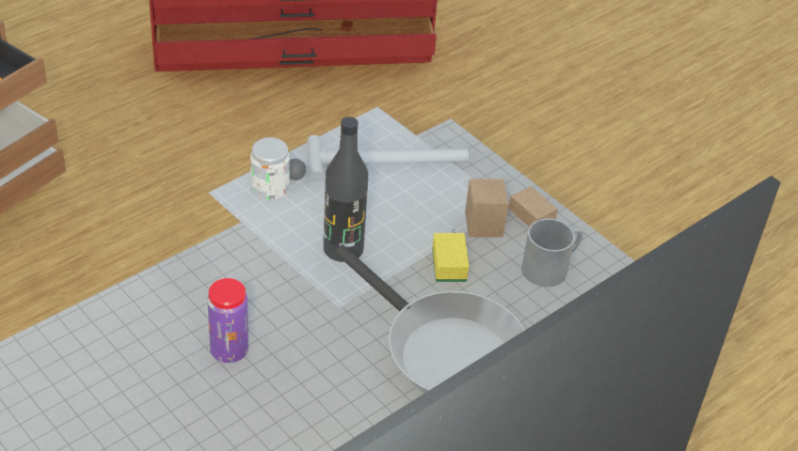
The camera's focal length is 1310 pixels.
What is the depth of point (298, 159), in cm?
254.7
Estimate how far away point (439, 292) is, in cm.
230.6
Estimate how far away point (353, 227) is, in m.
2.35
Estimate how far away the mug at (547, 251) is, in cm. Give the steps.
Physical span ≈ 12.4 cm
Opposite edges: (535, 284), (560, 221)
Apparent span = sqrt((560 - 535)^2 + (284 - 221)^2) = 68 px
Distance from the camera = focal length * physical span / apparent span = 1310 * 12.4 / 68 = 238.9 cm
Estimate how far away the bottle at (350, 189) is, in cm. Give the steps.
Physical span ≈ 7.4 cm
Opposite edges: (324, 188), (367, 190)
Apparent span = sqrt((367 - 324)^2 + (190 - 188)^2) = 43 px
Distance from the camera = focal length * physical span / apparent span = 1310 * 7.4 / 43 = 225.4 cm
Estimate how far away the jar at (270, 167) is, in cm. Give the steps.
Physical span ≈ 11.5 cm
Opposite edges: (270, 138), (270, 198)
Apparent span = 198 - 138 = 60 px
Distance from the camera = focal length * physical span / apparent span = 1310 * 11.5 / 60 = 251.1 cm
